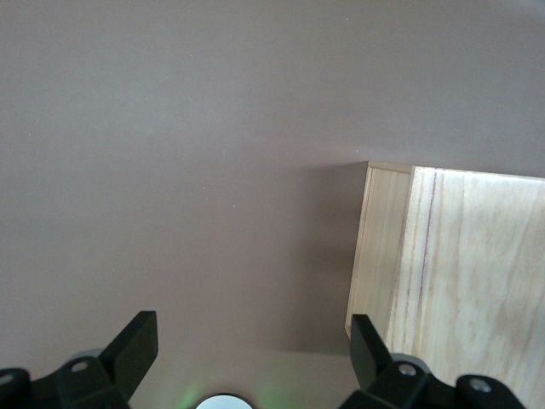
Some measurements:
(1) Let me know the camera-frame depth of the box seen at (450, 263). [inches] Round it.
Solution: 17
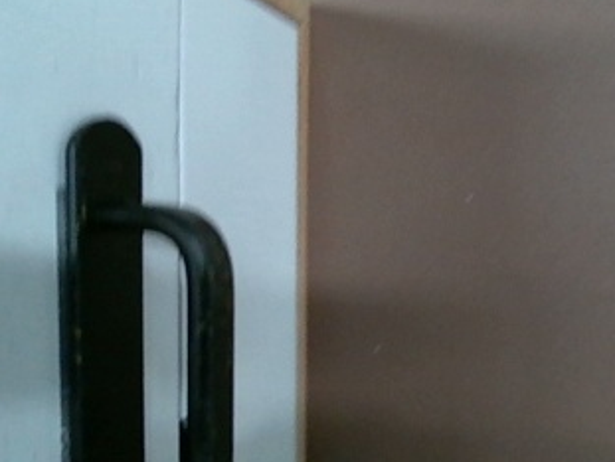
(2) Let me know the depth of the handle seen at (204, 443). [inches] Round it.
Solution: 7
